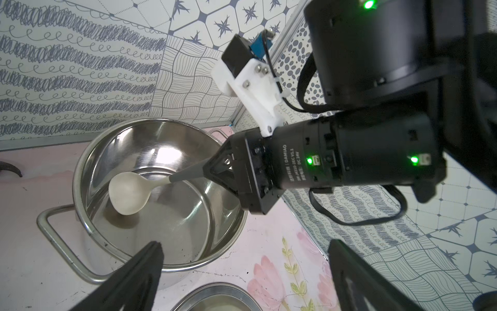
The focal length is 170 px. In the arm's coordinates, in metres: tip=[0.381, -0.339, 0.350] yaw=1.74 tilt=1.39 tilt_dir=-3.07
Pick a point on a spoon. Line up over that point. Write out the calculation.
Spoon: pixel (130, 188)
Spot straight below the gripper: below the image
Error right in the image ≈ -0.119 m
Error up in the image ≈ 0.181 m
Image right, in the arm's axes = (cos(yaw), sin(yaw)) = (cos(1.74), sin(1.74)) = (-0.168, 0.986)
Image up, in the arm's axes = (-sin(yaw), cos(yaw)) = (-0.986, -0.168)
Move = error right × image right + error up × image up = -0.119 × (-0.168, 0.986) + 0.181 × (-0.986, -0.168) = (-0.158, -0.148) m
Goal = tip + move = (0.381, -0.339) + (-0.158, -0.148) = (0.223, -0.487) m
Length of the move = √((-0.158)² + (-0.148)²) = 0.216 m
Lined up before moving (within 0.02 m)? 0.216 ≥ 0.02, so no
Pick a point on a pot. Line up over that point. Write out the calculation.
Pot: pixel (192, 216)
Spot straight below the gripper: below the image
Error right in the image ≈ 0.022 m
Error up in the image ≈ 0.198 m
Image right, in the arm's axes = (cos(yaw), sin(yaw)) = (cos(1.74), sin(1.74)) = (-0.168, 0.986)
Image up, in the arm's axes = (-sin(yaw), cos(yaw)) = (-0.986, -0.168)
Move = error right × image right + error up × image up = 0.022 × (-0.168, 0.986) + 0.198 × (-0.986, -0.168) = (-0.199, -0.012) m
Goal = tip + move = (0.381, -0.339) + (-0.199, -0.012) = (0.182, -0.351) m
Length of the move = √((-0.199)² + (-0.012)²) = 0.199 m
Lined up before moving (within 0.02 m)? 0.199 ≥ 0.02, so no
